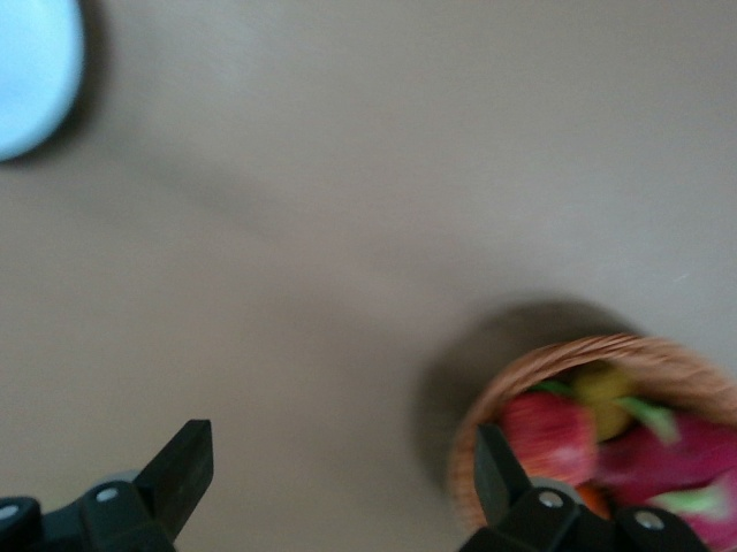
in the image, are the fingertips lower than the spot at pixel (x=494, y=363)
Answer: Yep.
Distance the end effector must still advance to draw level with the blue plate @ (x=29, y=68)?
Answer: 19.0 cm forward.
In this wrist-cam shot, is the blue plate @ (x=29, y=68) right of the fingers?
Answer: nope
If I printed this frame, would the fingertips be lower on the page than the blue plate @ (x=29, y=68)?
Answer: Yep.
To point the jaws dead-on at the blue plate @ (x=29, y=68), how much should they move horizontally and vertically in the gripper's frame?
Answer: 25.0 cm left; 20.8 cm up.
